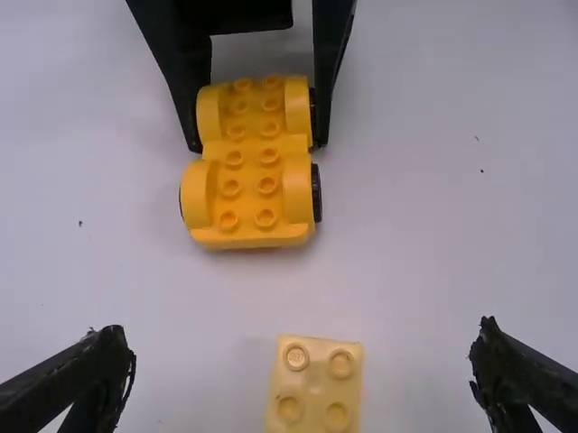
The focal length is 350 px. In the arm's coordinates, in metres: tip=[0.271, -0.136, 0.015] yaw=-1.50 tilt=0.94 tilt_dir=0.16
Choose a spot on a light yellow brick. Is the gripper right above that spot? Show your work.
Light yellow brick: at (316, 383)
Where the gripper would land: (311, 361)
Gap right in the image ≈ 0.001 m
Gap up in the image ≈ -0.007 m
Image right, in the arm's axes = (cos(yaw), sin(yaw)) = (cos(-1.50), sin(-1.50)) = (0.071, -0.997)
Image up, in the arm's axes = (-sin(yaw), cos(yaw)) = (0.997, 0.071)
Move = gap right × image right + gap up × image up = 0.001 × (0.071, -0.997) + (-0.007) × (0.997, 0.071) = (-0.007, -0.001) m
New position = tip + move = (0.271, -0.136) + (-0.007, -0.001) = (0.264, -0.137) m
Length of the move = √((-0.007)² + (-0.001)²) = 0.007 m
Lined up (within 0.02 m)? 0.007 < 0.02, so yes
